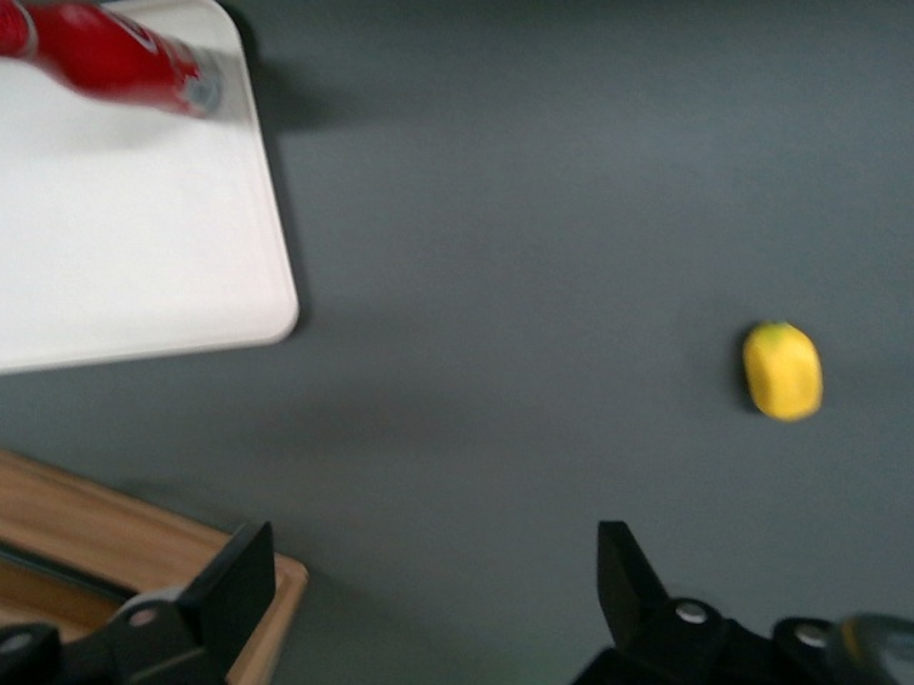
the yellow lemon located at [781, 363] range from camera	0.421 meters
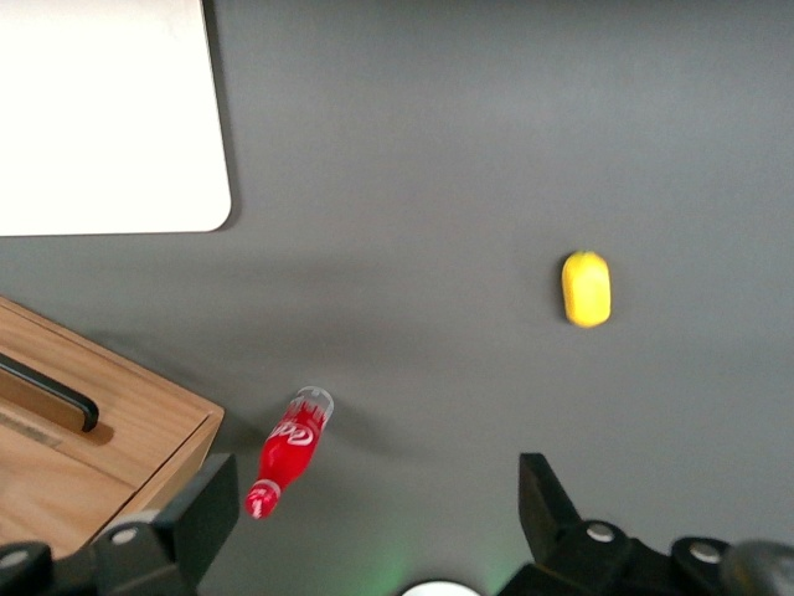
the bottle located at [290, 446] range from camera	0.498 meters
